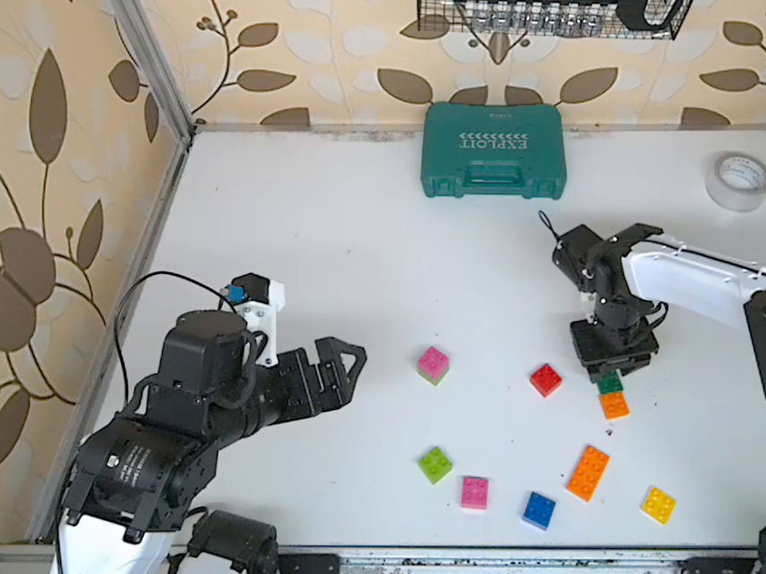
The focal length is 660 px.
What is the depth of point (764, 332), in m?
0.519
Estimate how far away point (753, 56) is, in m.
1.137
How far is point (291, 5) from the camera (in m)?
1.062
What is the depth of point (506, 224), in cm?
92.6
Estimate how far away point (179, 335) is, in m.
0.512
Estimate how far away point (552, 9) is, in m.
0.875
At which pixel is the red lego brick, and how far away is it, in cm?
(545, 379), 90.4 cm
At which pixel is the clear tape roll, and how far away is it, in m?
(736, 181), 1.143 m
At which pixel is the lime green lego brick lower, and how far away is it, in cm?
(435, 464), 83.7 cm
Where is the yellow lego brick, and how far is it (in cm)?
(659, 505), 81.2 cm
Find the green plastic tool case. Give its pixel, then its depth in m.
(468, 150), 1.141 m
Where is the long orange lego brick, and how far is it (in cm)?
(585, 477), 83.2 cm
